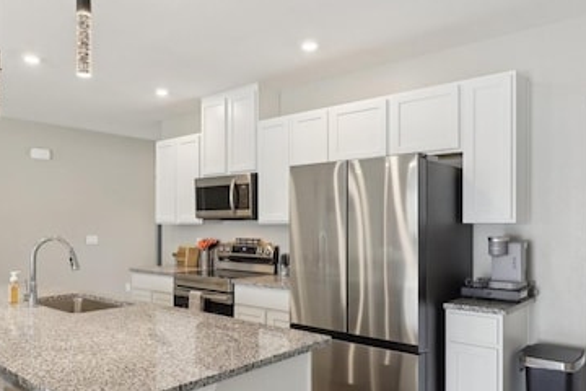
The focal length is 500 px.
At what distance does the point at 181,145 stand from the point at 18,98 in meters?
1.68

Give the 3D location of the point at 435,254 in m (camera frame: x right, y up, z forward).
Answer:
(0.84, -0.36, 3.08)

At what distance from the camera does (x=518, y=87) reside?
3.32 meters

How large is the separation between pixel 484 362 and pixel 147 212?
16.9 ft

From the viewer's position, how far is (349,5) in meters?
2.95

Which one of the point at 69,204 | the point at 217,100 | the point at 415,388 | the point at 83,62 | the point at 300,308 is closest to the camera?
the point at 83,62

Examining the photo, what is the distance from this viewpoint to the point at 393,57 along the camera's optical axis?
12.7ft

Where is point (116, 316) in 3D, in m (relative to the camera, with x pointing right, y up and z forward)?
(-0.87, -0.59, 2.33)

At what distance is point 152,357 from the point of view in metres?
1.64

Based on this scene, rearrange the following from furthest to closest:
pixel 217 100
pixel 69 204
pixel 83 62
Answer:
pixel 69 204 > pixel 217 100 > pixel 83 62

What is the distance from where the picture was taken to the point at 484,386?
9.64ft

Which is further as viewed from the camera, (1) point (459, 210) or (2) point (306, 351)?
(1) point (459, 210)

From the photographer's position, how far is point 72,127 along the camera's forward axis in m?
6.13

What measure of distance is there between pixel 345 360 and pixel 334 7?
214 centimetres

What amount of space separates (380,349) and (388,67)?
2.16 meters

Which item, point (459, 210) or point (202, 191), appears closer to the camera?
point (459, 210)

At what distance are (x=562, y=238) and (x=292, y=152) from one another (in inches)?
78.6

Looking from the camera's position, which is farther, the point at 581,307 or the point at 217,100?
the point at 217,100

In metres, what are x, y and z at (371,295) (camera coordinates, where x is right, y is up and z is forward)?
(0.47, -0.62, 3.08)

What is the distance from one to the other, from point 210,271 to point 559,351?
289 cm

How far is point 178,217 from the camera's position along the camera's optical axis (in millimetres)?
5210

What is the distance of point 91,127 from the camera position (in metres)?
6.23

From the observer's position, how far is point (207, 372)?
4.85 feet
